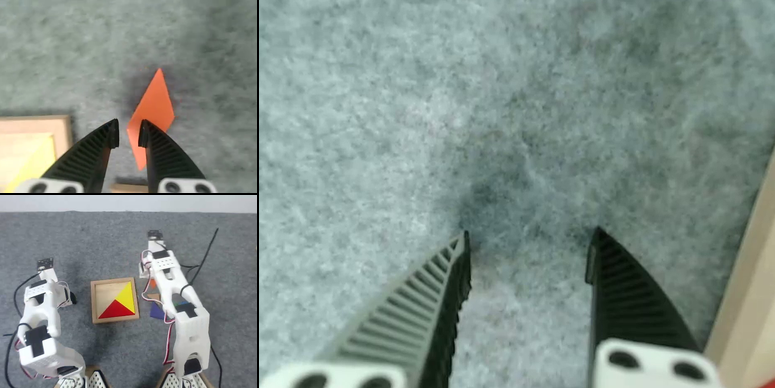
estimated depth of the surface at <356, 158> (cm): 10.2
the surface at <561, 103> z-depth (cm): 10.0
sensor-to-tray at <750, 266> distance (cm): 11.0
camera depth of the surface at <740, 36> (cm): 9.8
the surface at <460, 285> observed depth (cm): 10.2
